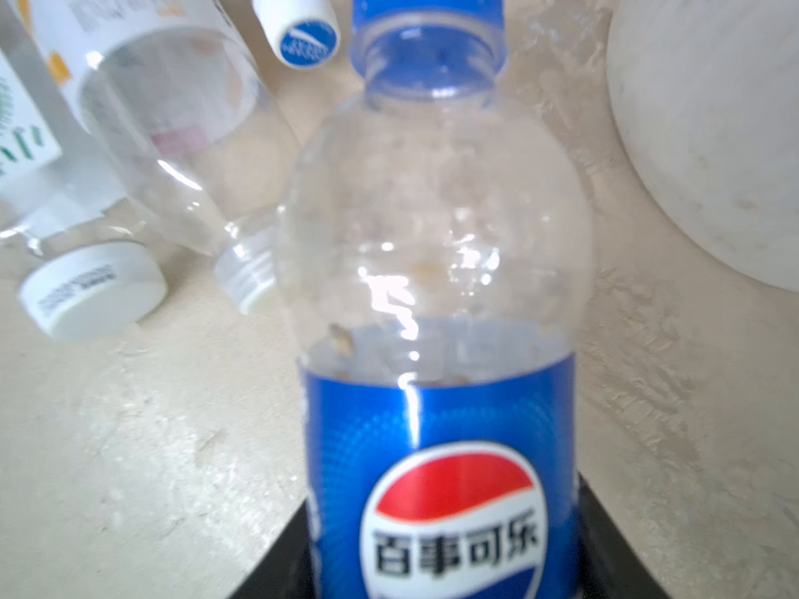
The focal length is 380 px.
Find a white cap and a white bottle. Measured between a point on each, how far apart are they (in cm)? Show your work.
White cap: pixel (97, 289), depth ≈ 13.6 cm
White bottle: pixel (119, 10), depth ≈ 12.4 cm
Offset across the image ≈ 8.8 cm
Depth offset = 13.6 - 12.4 = 1.2 cm
Straight-line distance = sqrt(offset across the image^2 + depth offset^2) = sqrt(8.8^2 + 1.2^2) = 8.9 cm
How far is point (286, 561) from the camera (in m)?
0.058
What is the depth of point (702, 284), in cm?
19.3
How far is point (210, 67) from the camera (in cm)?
13.8
